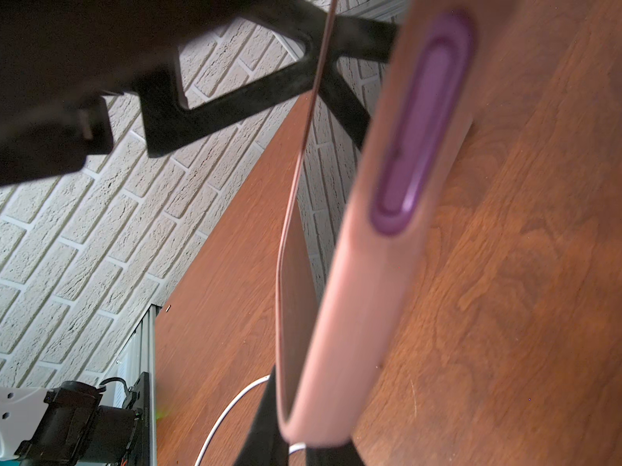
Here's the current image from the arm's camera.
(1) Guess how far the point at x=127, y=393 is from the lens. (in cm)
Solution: Approx. 45.7 centimeters
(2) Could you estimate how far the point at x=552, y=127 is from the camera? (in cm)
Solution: Approx. 20.7 centimeters
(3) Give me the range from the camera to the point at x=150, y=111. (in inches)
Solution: Approx. 3.8 inches
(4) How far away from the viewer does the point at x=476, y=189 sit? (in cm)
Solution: Approx. 22.5 centimeters
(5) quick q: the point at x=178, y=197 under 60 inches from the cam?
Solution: Yes
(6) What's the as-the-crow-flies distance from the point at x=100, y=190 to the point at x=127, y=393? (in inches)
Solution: Approx. 15.2 inches
